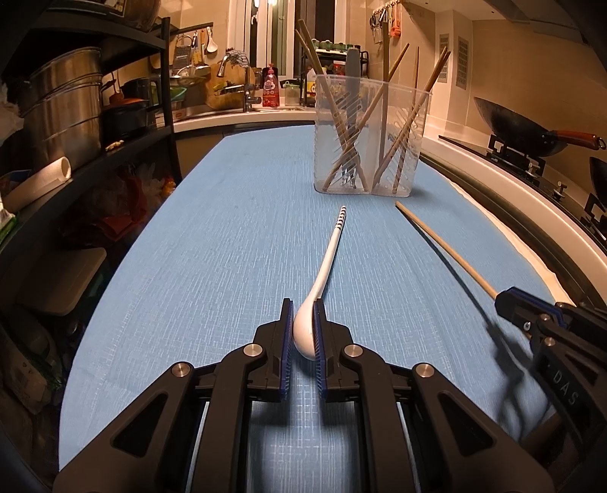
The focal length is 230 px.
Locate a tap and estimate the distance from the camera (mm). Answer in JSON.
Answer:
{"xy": [247, 100], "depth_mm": 1103}

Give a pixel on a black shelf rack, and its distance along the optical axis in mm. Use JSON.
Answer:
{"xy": [136, 143], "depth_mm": 503}

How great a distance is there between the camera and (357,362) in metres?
0.07

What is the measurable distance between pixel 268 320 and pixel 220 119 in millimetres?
906

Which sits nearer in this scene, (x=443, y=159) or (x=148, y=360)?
(x=148, y=360)

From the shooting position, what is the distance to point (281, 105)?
4.009 ft

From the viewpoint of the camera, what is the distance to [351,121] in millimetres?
248

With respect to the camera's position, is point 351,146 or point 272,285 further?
point 351,146

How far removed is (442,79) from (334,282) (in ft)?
4.11

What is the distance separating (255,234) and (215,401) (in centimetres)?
17.8

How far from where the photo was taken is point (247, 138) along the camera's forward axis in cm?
59.8

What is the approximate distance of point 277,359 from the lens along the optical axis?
79 millimetres

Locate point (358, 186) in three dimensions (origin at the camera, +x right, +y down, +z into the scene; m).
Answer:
(0.073, -0.080, 0.298)

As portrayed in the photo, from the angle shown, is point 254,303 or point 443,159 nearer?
point 254,303

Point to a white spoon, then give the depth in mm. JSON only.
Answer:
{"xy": [329, 262], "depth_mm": 172}

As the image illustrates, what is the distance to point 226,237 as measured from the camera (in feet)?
0.71

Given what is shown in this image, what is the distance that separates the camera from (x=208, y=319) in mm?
141

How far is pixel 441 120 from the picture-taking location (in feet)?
2.92

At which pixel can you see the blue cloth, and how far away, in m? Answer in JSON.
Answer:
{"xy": [228, 247], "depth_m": 0.204}

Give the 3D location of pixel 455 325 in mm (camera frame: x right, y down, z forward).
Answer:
(109, 57, 136)

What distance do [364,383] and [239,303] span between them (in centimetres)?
11.1

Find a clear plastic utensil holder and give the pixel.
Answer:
[370,137]

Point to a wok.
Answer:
(531, 129)
